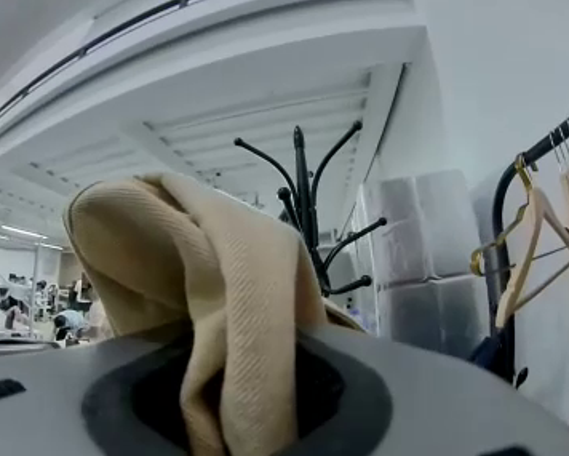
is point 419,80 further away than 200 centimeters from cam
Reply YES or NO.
NO

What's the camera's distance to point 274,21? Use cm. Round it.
93 centimeters

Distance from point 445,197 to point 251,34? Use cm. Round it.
110 centimeters

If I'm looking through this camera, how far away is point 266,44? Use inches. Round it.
36 inches

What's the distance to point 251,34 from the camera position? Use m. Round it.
0.94 meters

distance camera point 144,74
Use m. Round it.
1.01 meters

